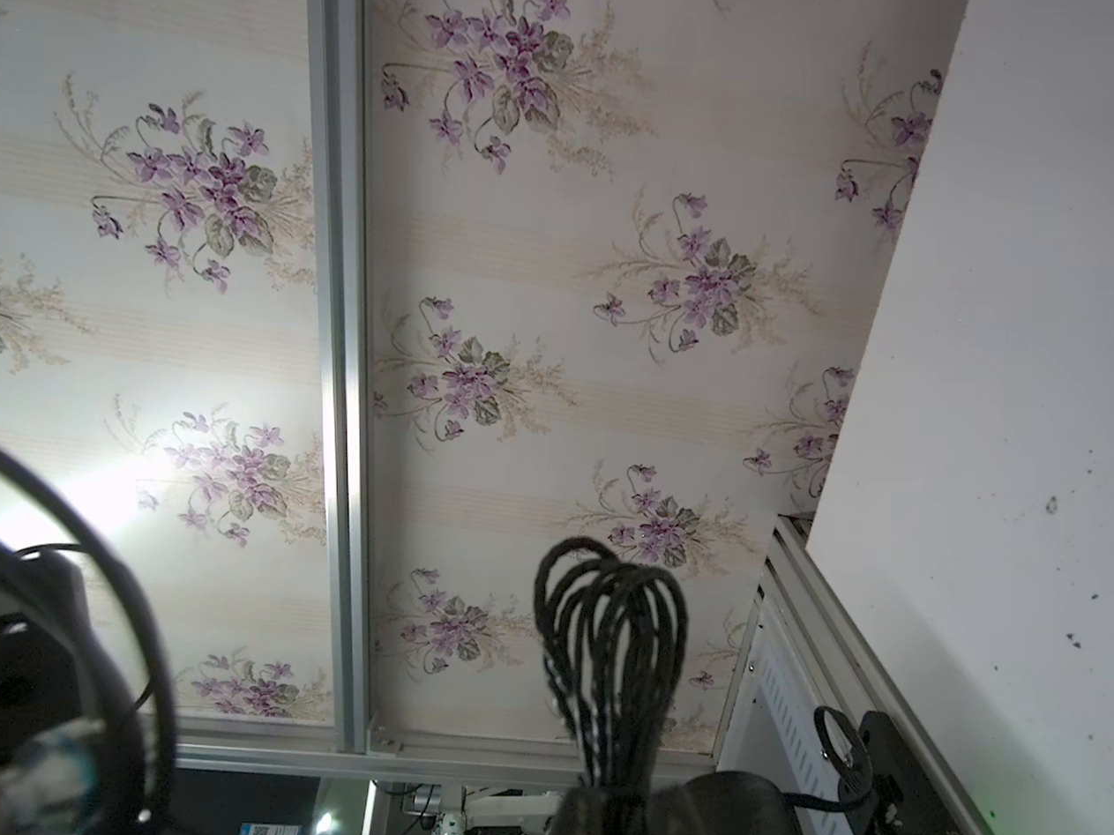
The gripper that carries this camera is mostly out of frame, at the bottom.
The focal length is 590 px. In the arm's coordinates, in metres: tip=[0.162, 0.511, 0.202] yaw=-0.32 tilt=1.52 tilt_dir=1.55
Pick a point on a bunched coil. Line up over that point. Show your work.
Bunched coil: at (609, 635)
Going straight down, the gripper lands: right of the picture
Error right in the picture ≈ 0.015 m (as if seen from straight overhead; perspective puts the point's pixel left of the landing spot)
Error up in the picture ≈ 0.022 m
Picture right, in the arm's axes = (cos(yaw), sin(yaw)) = (cos(-0.32), sin(-0.32)) = (0.949, -0.315)
Picture up, in the arm's axes = (-sin(yaw), cos(yaw)) = (0.315, 0.949)
Move = error right × picture right + error up × picture up = 0.015 × (0.949, -0.315) + 0.022 × (0.315, 0.949) = (0.021, 0.016) m
Target = tip + move = (0.162, 0.511) + (0.021, 0.016) = (0.183, 0.527) m
Distance to move = √(0.021² + 0.016²) = 0.026 m
Lined up to begin with (within 0.02 m)? 0.026 ≥ 0.02, so no
